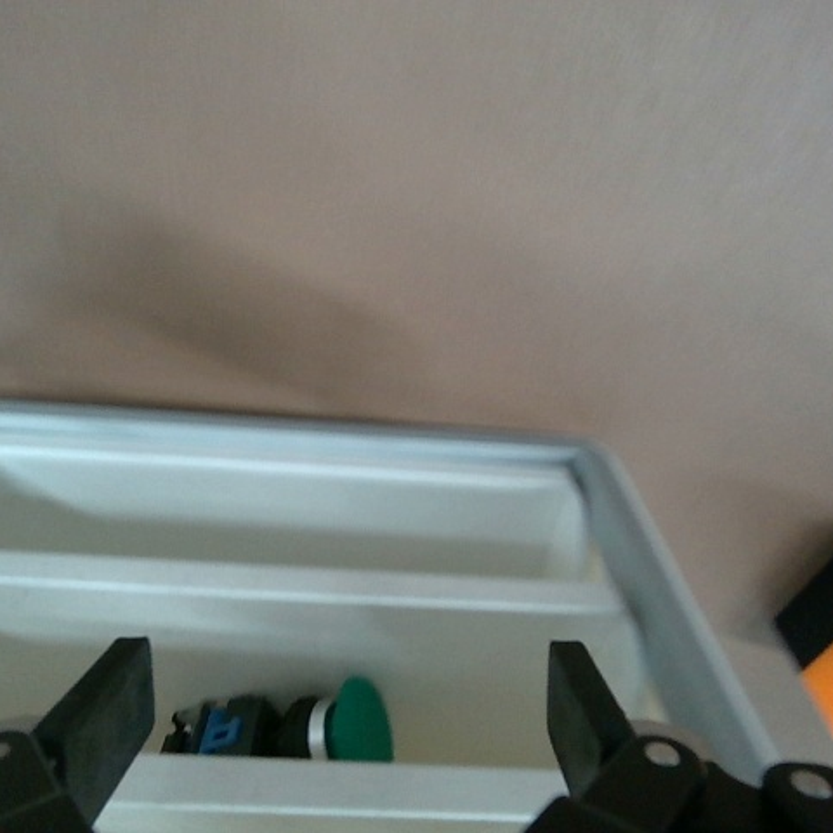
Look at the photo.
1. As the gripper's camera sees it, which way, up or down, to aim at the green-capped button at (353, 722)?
Camera frame says down.
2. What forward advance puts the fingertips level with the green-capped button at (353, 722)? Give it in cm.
Looks like 5.6 centimeters.
